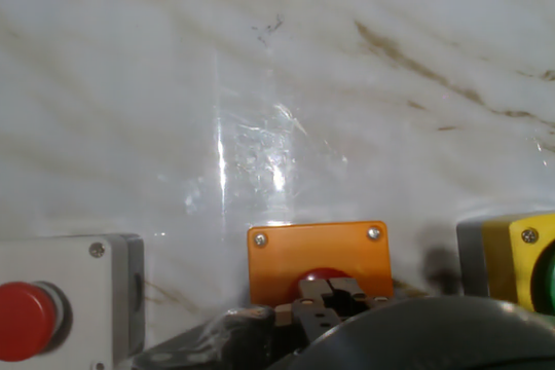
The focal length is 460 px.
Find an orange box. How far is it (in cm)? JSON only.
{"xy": [300, 248], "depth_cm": 23.8}
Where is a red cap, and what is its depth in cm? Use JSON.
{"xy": [15, 313], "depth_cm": 20.6}
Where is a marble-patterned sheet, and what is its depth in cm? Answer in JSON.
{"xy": [180, 121], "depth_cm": 30.9}
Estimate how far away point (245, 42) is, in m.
0.312
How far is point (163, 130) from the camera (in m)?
0.309
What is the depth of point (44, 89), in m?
0.312
